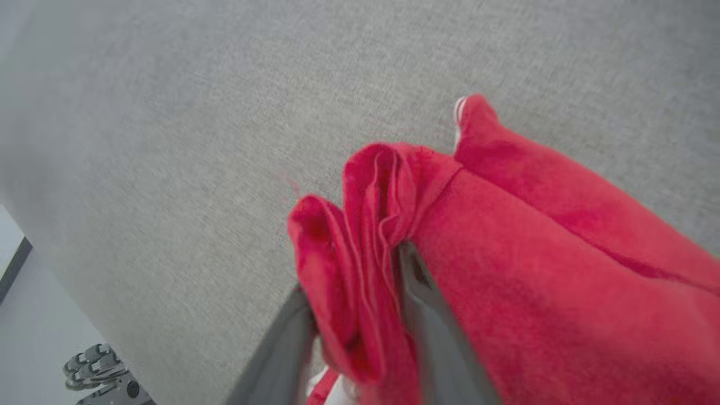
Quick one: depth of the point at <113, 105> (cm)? I'd say 20.0 cm.
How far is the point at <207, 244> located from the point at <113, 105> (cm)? That's roughly 14.2 cm.
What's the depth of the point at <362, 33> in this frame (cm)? About 15.6 cm.
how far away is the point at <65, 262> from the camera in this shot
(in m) It's about 0.201 m away.
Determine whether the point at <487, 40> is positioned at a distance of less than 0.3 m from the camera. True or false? true
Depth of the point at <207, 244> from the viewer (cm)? Its depth is about 15.8 cm.
